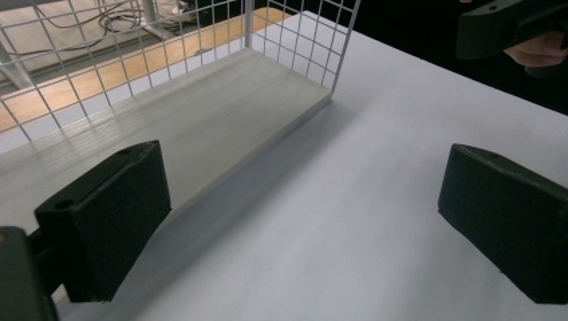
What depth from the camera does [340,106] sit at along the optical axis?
0.384 meters

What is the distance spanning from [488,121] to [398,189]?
0.706ft

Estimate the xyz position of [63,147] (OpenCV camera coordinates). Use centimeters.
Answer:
(-19.9, -1.2, 26.1)

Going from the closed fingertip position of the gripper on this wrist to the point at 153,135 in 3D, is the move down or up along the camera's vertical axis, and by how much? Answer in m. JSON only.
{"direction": "up", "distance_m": 0.027}

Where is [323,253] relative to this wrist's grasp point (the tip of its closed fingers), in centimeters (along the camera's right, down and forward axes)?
(2.3, 7.5, 12.9)

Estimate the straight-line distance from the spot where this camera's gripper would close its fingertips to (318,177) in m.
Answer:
0.187

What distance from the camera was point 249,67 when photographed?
0.392m

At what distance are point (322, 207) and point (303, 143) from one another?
3.35 inches

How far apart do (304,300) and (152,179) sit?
17.6 centimetres

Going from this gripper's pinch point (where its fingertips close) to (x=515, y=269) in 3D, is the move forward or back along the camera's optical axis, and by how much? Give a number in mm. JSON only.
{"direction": "back", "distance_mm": 42}

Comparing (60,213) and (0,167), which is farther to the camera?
(0,167)

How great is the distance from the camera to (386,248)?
0.251 meters

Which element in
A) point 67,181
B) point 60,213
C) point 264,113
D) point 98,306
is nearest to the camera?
point 60,213

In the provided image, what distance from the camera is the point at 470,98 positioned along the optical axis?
43.7cm

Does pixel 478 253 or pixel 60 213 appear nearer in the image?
pixel 60 213

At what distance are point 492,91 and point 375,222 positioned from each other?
35.3 cm

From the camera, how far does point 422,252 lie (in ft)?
0.830

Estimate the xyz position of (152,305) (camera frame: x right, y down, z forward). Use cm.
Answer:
(-9.1, 10.0, 19.9)

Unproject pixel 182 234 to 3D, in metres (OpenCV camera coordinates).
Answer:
(-0.083, 0.060, 0.237)

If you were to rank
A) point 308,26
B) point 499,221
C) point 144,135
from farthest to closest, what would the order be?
point 308,26, point 144,135, point 499,221

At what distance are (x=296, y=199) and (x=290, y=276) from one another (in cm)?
7.3

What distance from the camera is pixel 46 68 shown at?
4.505 feet

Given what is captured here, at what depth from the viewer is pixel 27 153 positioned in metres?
0.252

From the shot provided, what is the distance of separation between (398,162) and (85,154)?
0.315 metres

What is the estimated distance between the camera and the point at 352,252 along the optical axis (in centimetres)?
24.5

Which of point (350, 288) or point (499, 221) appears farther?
point (350, 288)

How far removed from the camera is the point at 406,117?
388 mm
